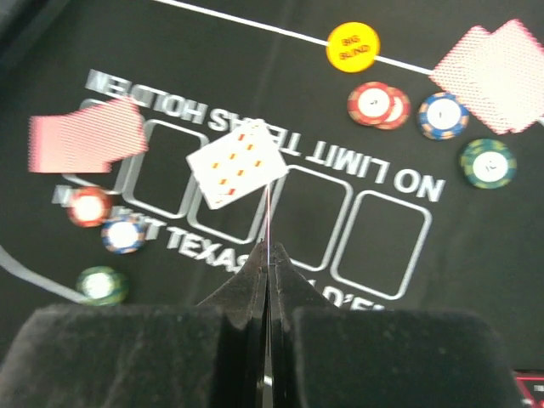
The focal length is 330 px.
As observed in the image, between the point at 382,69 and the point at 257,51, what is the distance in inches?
5.02

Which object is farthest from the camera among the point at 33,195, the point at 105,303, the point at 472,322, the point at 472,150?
the point at 33,195

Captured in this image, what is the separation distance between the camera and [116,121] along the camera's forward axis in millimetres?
368

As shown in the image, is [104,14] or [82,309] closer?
[82,309]

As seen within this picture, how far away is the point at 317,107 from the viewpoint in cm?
33.5

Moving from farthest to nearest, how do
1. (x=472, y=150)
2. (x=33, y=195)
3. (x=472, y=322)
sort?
(x=33, y=195) → (x=472, y=150) → (x=472, y=322)

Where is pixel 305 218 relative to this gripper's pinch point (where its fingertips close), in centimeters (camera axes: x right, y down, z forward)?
(3.5, -0.8, 18.8)

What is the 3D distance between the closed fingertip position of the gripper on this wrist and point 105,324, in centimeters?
11.8

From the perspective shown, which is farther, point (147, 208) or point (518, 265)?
point (147, 208)

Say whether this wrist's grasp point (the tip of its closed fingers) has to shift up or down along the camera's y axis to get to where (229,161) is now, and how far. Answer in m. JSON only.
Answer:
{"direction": "up", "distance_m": 0.068}

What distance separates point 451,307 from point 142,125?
14.50 inches

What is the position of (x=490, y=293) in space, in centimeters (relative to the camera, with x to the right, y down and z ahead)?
(20.5, 8.1, 31.1)

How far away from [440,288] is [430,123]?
0.16 m

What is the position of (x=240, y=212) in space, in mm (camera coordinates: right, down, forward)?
(-33, 5, 348)

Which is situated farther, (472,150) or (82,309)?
(472,150)

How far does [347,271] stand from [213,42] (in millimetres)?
276

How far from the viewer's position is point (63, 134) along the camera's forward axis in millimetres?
377

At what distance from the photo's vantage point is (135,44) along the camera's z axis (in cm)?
36.6

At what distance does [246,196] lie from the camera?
347mm

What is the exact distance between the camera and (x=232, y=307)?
80mm

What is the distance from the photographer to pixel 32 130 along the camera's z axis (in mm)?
386

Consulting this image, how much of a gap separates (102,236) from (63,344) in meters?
0.38

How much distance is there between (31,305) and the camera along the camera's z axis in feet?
1.27

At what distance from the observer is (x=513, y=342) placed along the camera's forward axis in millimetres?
308

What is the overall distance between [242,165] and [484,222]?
0.788ft

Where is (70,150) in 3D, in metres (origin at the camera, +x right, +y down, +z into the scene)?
(-0.229, -0.065, 0.375)

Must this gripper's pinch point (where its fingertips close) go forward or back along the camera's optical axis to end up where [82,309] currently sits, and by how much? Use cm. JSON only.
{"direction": "back", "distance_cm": 11.5}
